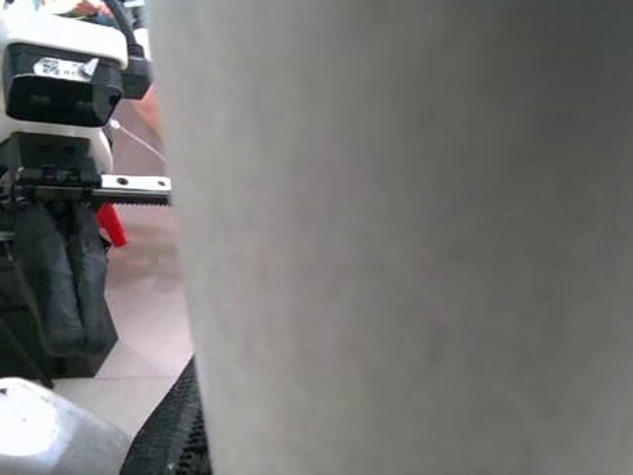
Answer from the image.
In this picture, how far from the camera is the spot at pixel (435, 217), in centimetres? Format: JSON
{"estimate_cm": 4}
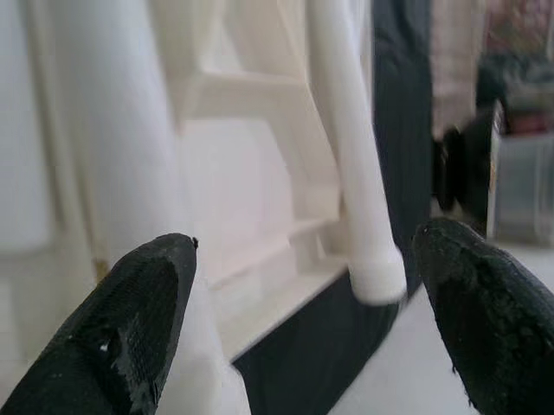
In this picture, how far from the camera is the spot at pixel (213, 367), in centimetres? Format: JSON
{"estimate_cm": 13}
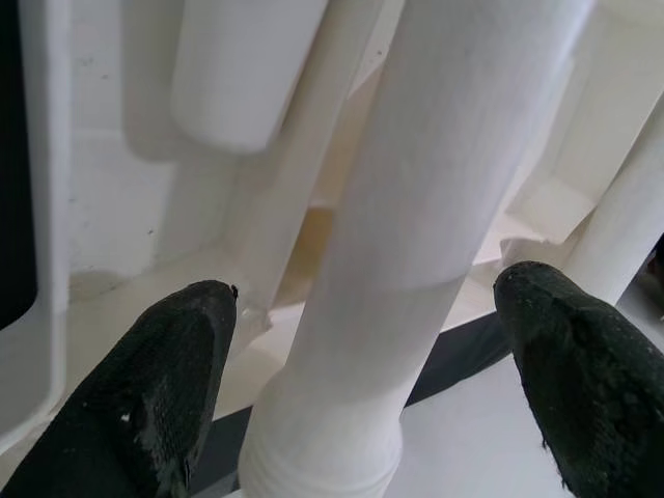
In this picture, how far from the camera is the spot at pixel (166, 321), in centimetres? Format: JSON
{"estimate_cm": 8}
